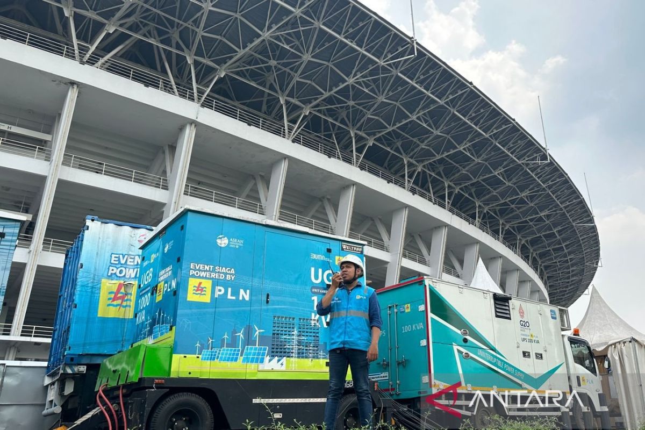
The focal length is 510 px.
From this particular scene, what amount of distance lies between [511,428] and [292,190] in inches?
996

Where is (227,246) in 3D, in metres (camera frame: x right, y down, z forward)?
(-1.56, 0.52, 8.41)

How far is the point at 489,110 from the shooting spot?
3231 cm

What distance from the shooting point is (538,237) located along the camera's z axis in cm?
5169

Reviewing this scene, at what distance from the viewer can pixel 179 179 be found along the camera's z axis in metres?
23.9

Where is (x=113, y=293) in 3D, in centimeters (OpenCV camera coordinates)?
(-432, 162, 1062)

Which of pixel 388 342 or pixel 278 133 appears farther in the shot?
pixel 278 133

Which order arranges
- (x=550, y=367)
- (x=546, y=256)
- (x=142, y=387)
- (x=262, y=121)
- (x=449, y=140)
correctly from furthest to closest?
(x=546, y=256)
(x=449, y=140)
(x=262, y=121)
(x=550, y=367)
(x=142, y=387)

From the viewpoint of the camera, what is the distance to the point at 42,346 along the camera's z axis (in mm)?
19984

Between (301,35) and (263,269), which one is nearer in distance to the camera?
(263,269)

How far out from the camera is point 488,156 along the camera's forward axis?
36.5m

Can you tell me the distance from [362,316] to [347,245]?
166 inches

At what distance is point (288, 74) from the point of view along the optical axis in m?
27.8

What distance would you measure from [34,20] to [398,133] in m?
21.3

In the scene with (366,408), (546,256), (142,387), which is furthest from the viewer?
(546,256)

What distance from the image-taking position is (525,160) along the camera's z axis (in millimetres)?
37219

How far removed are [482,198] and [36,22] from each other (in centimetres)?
3324

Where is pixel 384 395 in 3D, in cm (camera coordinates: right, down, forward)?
(112, 329, 934)

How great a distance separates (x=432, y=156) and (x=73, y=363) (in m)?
30.1

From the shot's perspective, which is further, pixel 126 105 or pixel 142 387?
pixel 126 105

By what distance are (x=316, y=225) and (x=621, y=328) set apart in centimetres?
1950

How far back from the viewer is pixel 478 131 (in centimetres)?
3297

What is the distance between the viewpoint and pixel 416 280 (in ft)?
36.1
